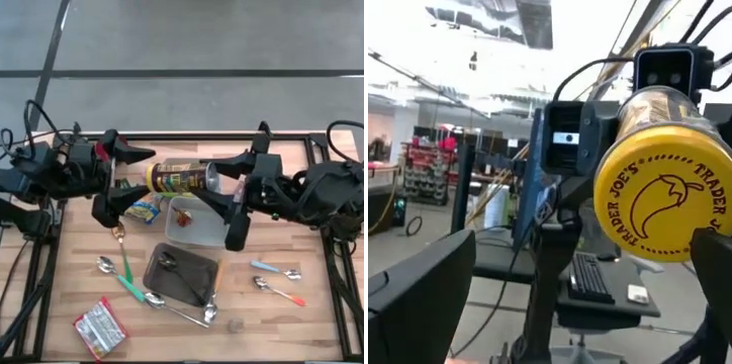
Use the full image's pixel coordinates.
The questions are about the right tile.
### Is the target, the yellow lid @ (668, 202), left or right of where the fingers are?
Easy: right.

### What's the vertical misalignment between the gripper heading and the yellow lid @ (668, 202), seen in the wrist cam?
Shift 15 mm up to line up.

